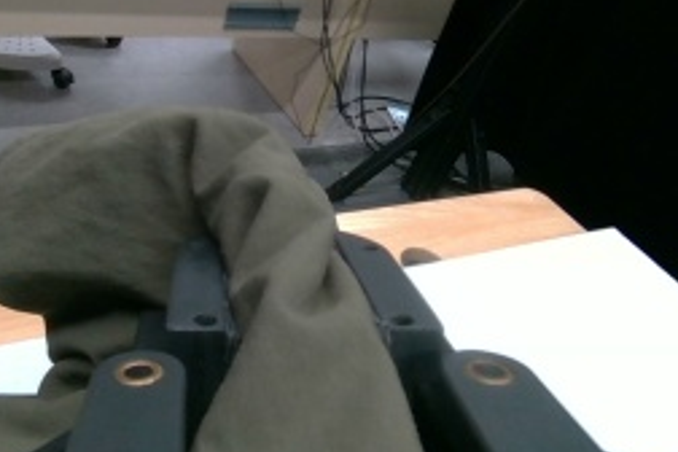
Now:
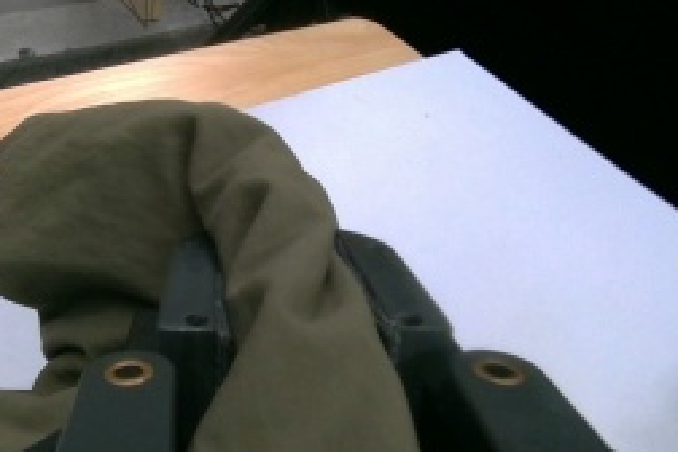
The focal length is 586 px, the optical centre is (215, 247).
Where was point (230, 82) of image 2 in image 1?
[431, 232]
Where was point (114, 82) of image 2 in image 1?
[350, 224]
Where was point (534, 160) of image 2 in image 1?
[674, 328]
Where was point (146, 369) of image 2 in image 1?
on the gripper
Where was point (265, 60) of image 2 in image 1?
[456, 218]
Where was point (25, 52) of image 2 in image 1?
hidden
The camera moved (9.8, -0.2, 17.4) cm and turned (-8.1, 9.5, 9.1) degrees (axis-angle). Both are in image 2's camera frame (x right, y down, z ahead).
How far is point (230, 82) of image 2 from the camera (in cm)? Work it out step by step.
In image 1: (431, 232)
Lens distortion: small
Without the rotation = (431, 232) rotated by (8.1, -9.5, -9.1) degrees = (318, 125)
Shift in x = 318 - 230 = 88 px
Pixels from centre = 318 - 215 = 103 px
Depth = (focal length * move right - pixels from centre * move ahead) / shift = (586 * 9.8 - 103 * 17.4) / 88 = (5742.8 - 1792.2) / 88 = 3950.6 / 88 = 44.9 cm
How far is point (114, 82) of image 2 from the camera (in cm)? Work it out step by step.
In image 1: (350, 224)
Lens distortion: small
Without the rotation = (350, 224) rotated by (8.1, -9.5, -9.1) degrees = (240, 128)
Shift in x = 240 - 114 = 126 px
Pixels from centre = 240 - 215 = 25 px
Depth = (focal length * move right - pixels from centre * move ahead) / shift = (586 * 9.8 - 25 * 17.4) / 126 = (5742.8 - 435) / 126 = 5307.8 / 126 = 42.1 cm
